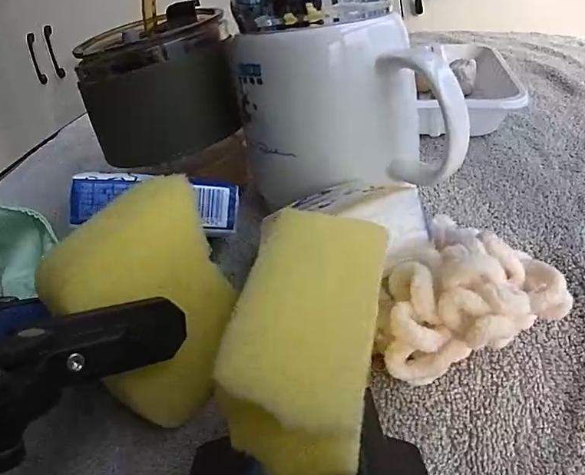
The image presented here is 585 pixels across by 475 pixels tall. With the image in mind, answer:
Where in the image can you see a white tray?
(489,97)

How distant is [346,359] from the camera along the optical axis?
0.260 ft

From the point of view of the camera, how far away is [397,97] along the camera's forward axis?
20.1 cm

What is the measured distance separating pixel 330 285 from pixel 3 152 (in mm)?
1341

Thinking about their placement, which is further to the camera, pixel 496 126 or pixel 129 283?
pixel 496 126

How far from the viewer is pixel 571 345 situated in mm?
142

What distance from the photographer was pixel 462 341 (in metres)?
0.12

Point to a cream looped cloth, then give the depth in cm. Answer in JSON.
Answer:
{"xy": [466, 304], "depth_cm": 11.6}

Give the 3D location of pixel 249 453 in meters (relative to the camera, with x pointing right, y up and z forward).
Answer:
(-0.009, -0.043, 0.086)

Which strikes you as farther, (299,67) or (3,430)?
(299,67)

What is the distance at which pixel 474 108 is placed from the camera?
0.26 meters

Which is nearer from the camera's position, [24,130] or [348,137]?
[348,137]

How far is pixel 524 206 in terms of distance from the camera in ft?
0.72

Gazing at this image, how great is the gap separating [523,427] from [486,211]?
0.12 meters

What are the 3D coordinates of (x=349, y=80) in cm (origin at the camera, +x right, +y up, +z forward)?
(2.4, 6.7, 18.9)

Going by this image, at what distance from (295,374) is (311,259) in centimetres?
2.6

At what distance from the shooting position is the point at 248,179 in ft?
0.88

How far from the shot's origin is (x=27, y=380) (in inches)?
3.39

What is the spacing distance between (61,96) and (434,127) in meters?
0.97
